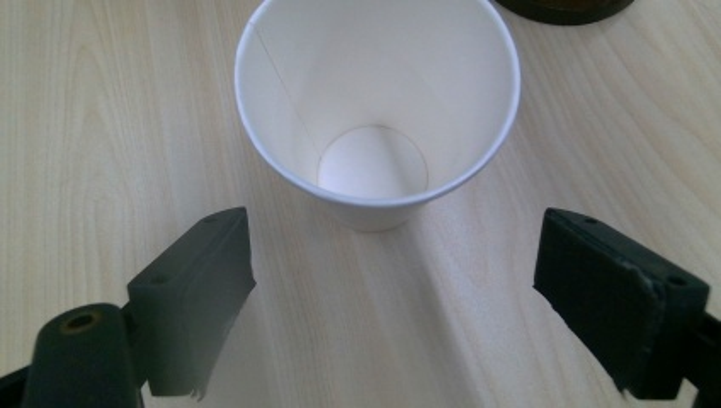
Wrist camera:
Question: Depth-wise, the point at (691, 315) or the cup at (374, 109): which comes first?
Answer: the point at (691, 315)

Question: What is the distance between the camera and the point at (575, 140)?
Answer: 186 mm

Question: Which sits closer to the camera, the point at (548, 136) or the point at (441, 58), in this frame?
Answer: the point at (441, 58)

Question: Please tell me the depth of the point at (458, 305) as seen from the camera.
Answer: 165 mm

